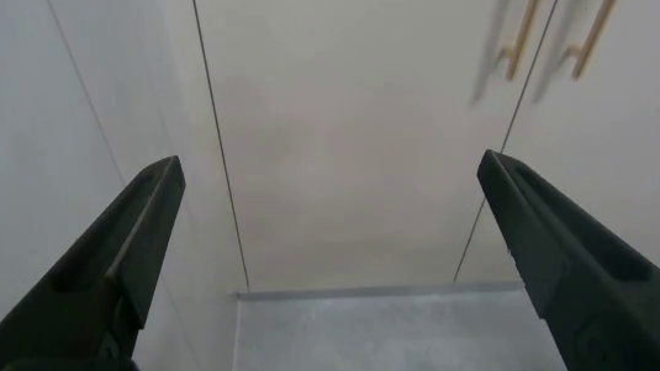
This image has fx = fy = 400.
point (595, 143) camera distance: 22.6 inches
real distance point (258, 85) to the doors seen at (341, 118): 4.4 inches
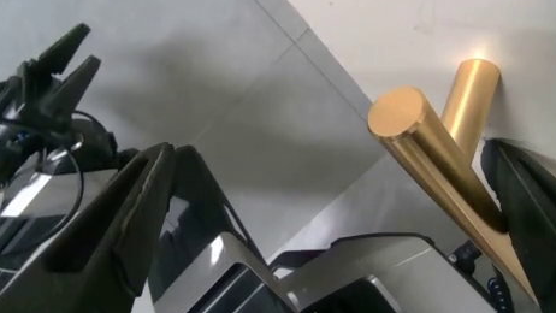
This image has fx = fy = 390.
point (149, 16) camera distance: 22.2 inches
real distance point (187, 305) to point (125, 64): 14.5 inches
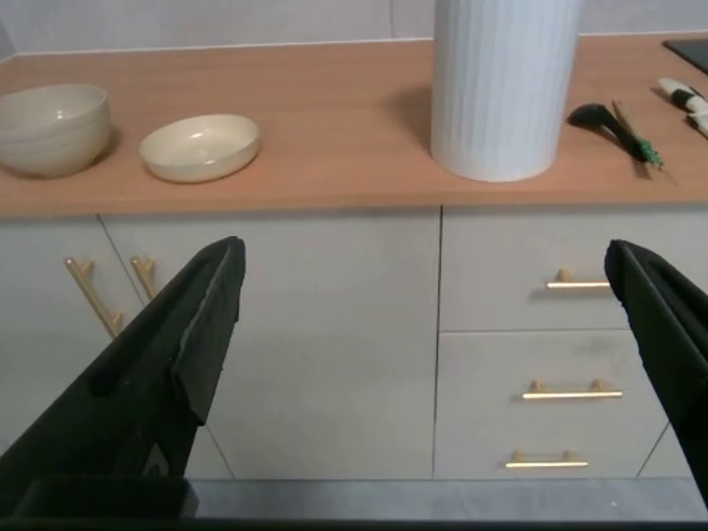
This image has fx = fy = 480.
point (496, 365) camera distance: 25.8 inches
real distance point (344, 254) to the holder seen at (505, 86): 9.6 inches
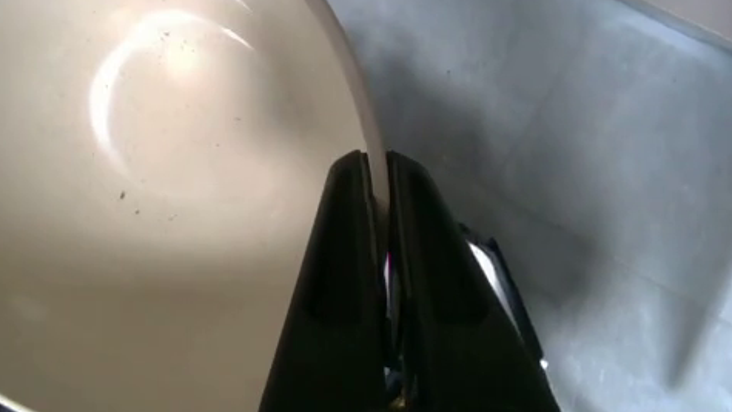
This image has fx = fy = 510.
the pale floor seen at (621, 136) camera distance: 24.3 inches
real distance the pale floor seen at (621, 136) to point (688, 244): 5.9 inches
